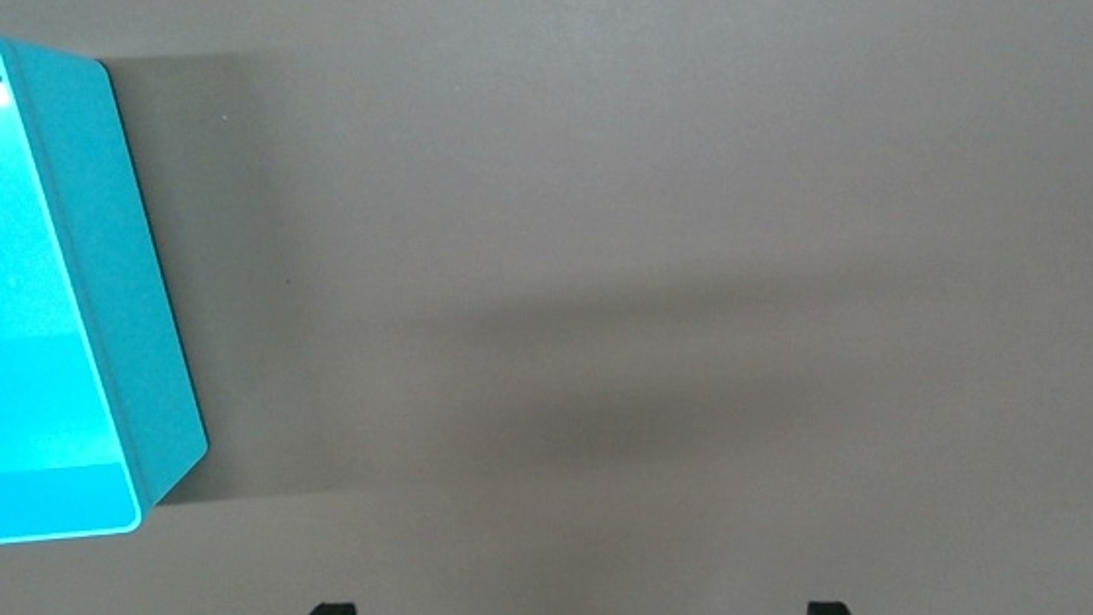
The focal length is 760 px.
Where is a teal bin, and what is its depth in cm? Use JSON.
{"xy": [75, 471], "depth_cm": 59.4}
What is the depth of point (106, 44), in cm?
51.7
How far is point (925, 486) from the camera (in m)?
0.61
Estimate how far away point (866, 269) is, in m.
0.56
